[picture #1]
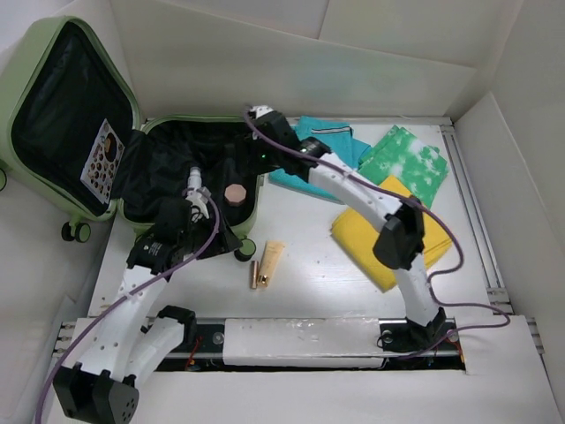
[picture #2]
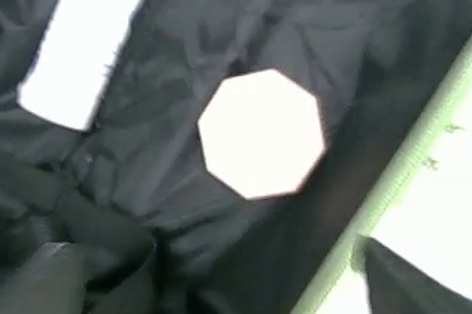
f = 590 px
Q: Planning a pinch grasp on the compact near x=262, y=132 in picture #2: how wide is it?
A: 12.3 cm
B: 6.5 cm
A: B
